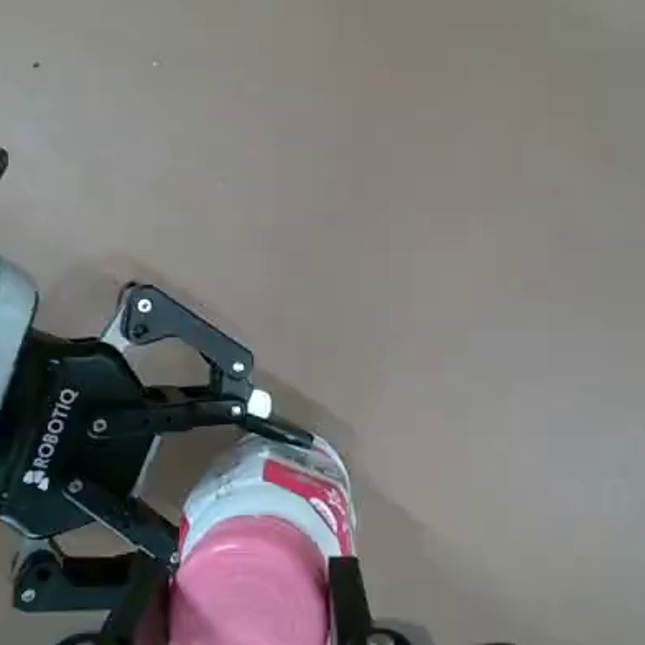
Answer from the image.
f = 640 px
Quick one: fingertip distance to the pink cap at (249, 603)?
2.0 cm.
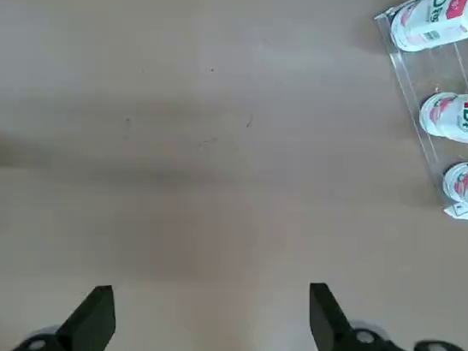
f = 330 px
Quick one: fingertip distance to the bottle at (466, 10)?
37.4 cm.
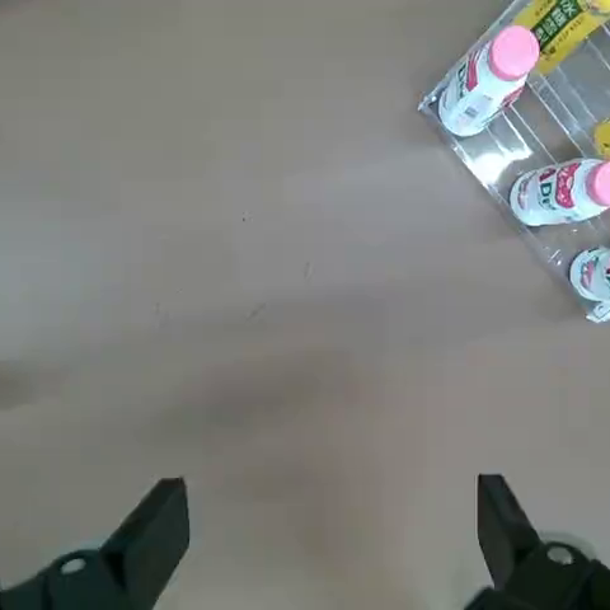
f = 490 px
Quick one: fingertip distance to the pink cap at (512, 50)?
38.2 cm.
